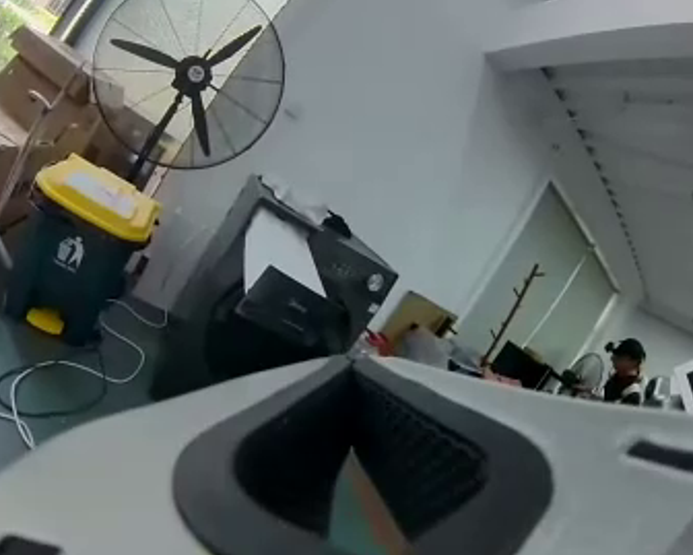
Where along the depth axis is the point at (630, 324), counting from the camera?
~4.885 metres
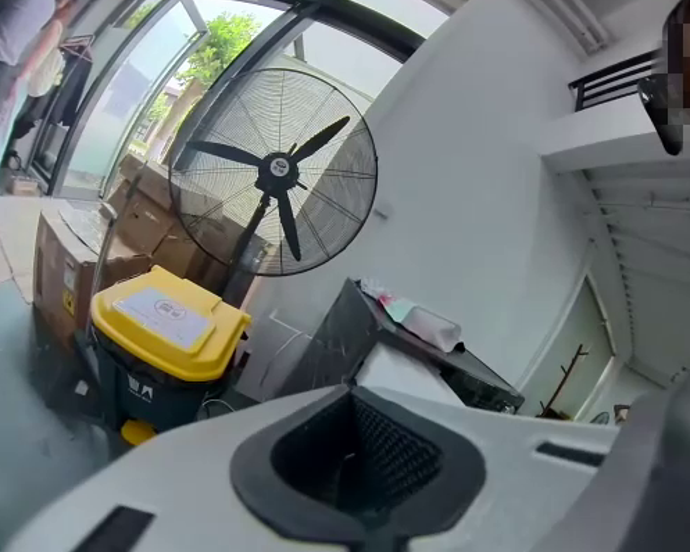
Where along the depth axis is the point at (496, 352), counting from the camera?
~1.383 metres
